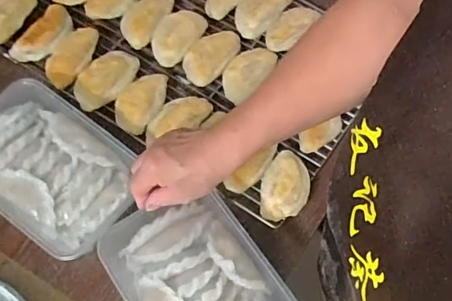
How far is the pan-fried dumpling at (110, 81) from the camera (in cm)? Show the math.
Edge pixels: (82, 109), (135, 56)
Real size ≈ 10.2 cm
Apparent size = √((135 - 82)² + (109 - 56)²) = 75 px
Focal length ≈ 450 px
Depth = focal length · real size / apparent size = 450 · 10.2 / 75 = 61.2 cm
